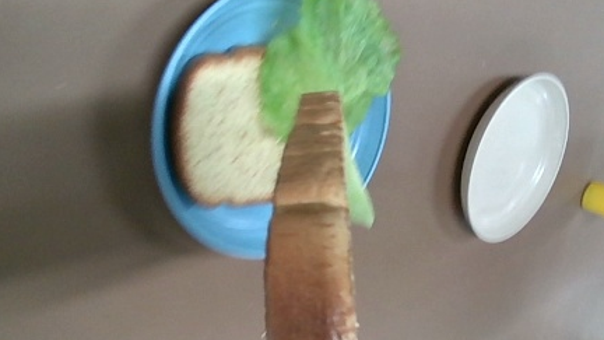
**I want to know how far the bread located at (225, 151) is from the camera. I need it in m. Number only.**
0.368

